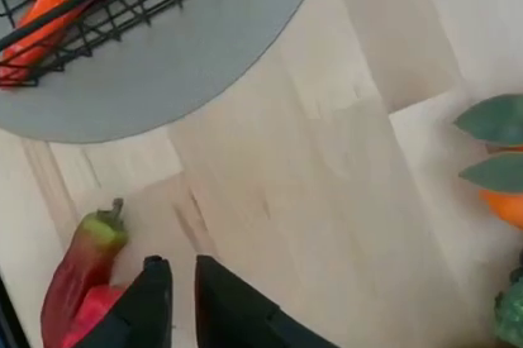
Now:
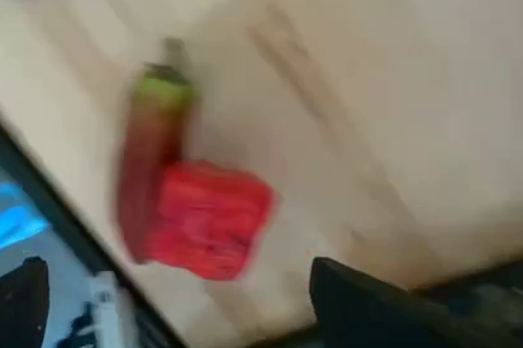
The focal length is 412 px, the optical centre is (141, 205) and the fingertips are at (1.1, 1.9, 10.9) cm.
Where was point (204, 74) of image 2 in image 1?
[135, 226]
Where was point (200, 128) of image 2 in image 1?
[123, 263]
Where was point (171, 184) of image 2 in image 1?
[90, 301]
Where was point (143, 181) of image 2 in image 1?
[71, 293]
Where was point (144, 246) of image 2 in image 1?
[60, 342]
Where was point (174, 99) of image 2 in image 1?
[109, 239]
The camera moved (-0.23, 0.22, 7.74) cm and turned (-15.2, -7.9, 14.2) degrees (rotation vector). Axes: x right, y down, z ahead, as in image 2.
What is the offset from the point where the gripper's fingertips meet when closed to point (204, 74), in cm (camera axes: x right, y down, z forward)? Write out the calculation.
In image 1: (135, 226)
Lens distortion: small
Corrected for the turn = (135, 226) rotated by (15.2, 7.9, -14.2) degrees = (184, 110)
Shift in y = 110 - 74 = 36 px
Pixels from centre = 110 - 205 = -95 px
Depth = (focal length × move down - pixels from centre × move ahead) / shift = (412 × 0.22 - (-95) × 7.74) / 36 = (90.64 - (-735.3)) / 36 = 825.94 / 36 = 22.9 cm
Right of the camera = (x - centre x) × depth / focal length = (204 - 141) × 22.9 / 412 = 3.5 cm
Down from the camera = (y - centre y) × depth / focal length = (74 - 205) × 22.9 / 412 = -7.3 cm
Offset = (right, down, depth) - fingertips = (3.5, -7.3, 22.9) - (1.1, 1.9, 10.9) = (2.4, -9.2, 12.0) cm
Between the fingers? no
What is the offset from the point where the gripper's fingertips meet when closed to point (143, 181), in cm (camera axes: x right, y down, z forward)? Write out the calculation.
In image 1: (71, 293)
Lens distortion: small
Corrected for the turn = (71, 293) rotated by (15.2, 7.9, -14.2) degrees = (139, 190)
Shift in y = 190 - 181 = 9 px, too small to triangulate
Estimated depth ≈ 24.4 cm
Right of the camera = (x - centre x) × depth / focal length = (143 - 141) × 24.4 / 412 = 0.1 cm
Down from the camera = (y - centre y) × depth / focal length = (181 - 205) × 24.4 / 412 = -1.4 cm
Offset = (right, down, depth) - fingertips = (0.1, -1.4, 24.4) - (1.1, 1.9, 10.9) = (-1.0, -3.3, 13.5) cm
Between the fingers? no
